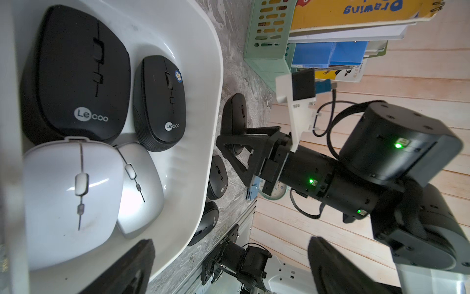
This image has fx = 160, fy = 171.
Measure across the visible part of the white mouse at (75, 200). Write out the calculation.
Real size ≈ 8.3 cm
Opposite edges: (72, 140), (79, 255)
Apparent size = √((79 − 72)² + (255 − 140)²) = 115 px
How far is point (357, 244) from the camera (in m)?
0.616
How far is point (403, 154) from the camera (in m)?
0.135
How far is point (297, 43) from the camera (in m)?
0.373
